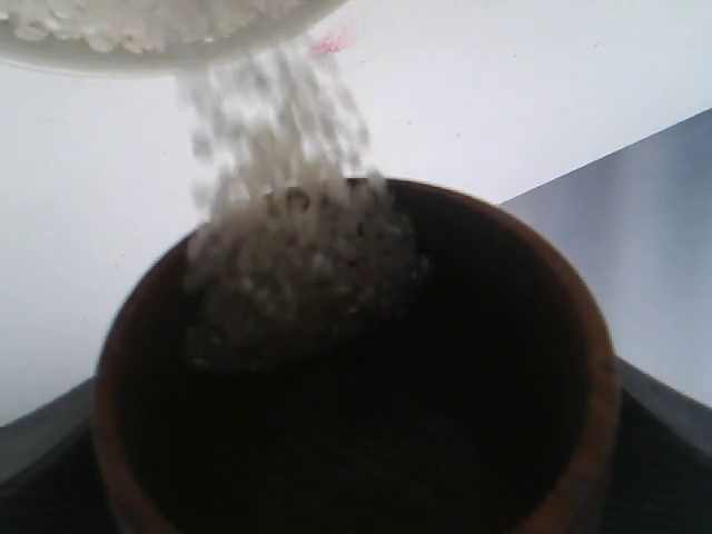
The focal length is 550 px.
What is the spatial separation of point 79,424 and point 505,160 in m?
0.380

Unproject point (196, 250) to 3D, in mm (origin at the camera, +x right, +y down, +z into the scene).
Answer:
(-30, 1, 103)

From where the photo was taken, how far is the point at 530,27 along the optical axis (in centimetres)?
27.3

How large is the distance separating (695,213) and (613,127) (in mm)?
281

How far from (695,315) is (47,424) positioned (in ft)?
2.249

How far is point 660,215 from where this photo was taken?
64.6 centimetres

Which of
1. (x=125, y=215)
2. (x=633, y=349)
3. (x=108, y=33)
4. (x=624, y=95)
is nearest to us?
(x=108, y=33)

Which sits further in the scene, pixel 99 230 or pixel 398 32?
pixel 99 230

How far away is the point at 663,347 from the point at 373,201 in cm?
63.3

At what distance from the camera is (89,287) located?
0.371 meters

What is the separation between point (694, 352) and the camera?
0.612m

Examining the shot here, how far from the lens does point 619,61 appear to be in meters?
0.337

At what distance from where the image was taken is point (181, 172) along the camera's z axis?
0.284m

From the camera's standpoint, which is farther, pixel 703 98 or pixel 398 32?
pixel 703 98

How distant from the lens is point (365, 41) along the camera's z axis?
23.9 centimetres

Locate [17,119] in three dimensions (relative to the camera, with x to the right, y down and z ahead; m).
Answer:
(-0.130, -0.048, 0.213)

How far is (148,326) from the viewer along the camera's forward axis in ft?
0.311

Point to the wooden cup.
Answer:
[556, 335]
